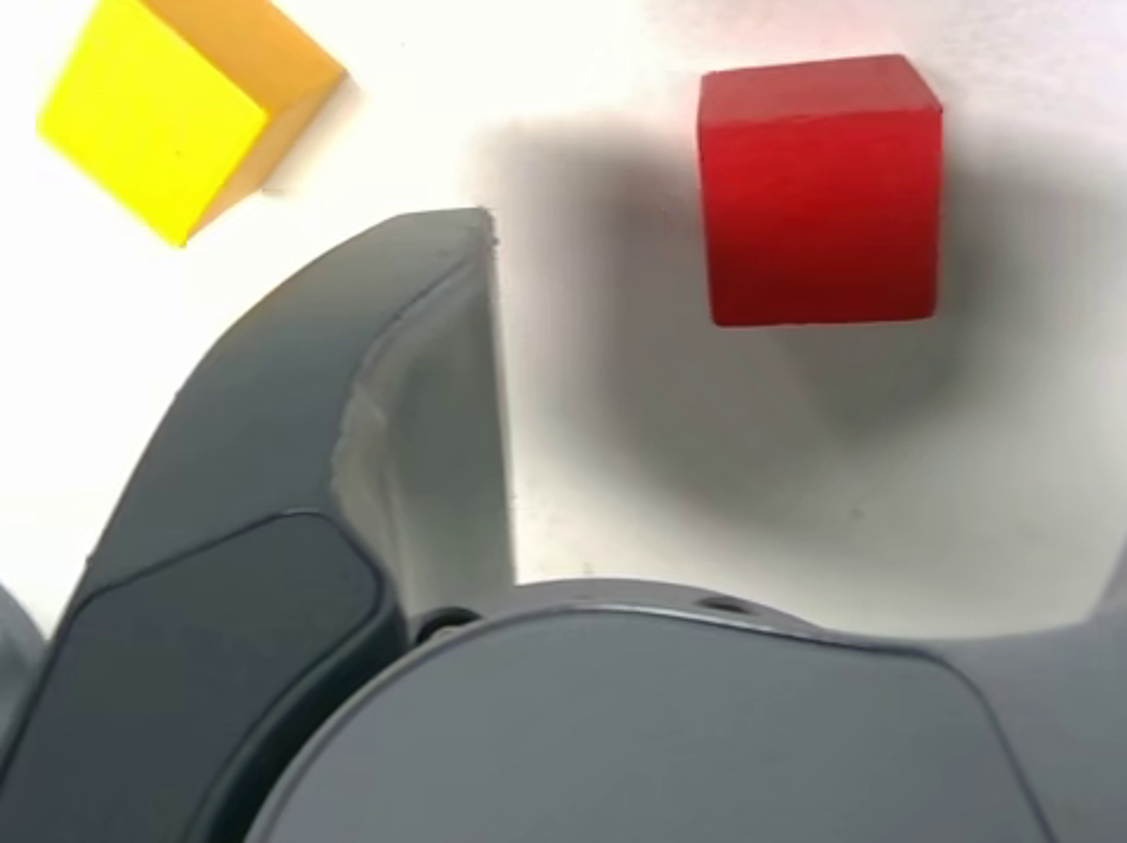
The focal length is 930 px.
**After a 180-degree roll of the camera about its lens axis, is the yellow cube located at (187, 90) pictured to the right or left of the red cube located at (816, 149)?**
Right.

**Which would survive longer if the image were gradually cropped from the right: the red cube located at (816, 149) or the yellow cube located at (187, 90)?**
The yellow cube.

